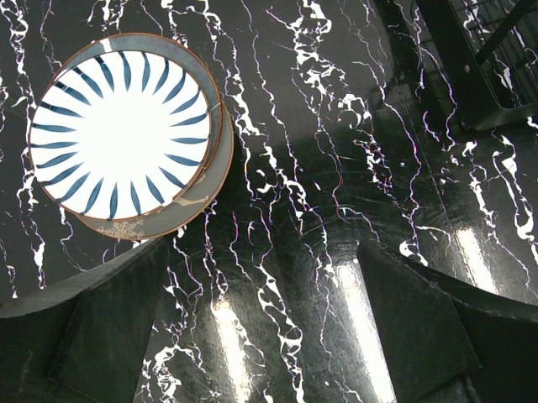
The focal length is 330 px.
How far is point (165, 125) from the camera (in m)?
0.360
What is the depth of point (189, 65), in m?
0.375
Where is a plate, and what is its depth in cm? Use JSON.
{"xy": [114, 157], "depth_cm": 35.8}
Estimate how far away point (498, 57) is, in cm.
39.9
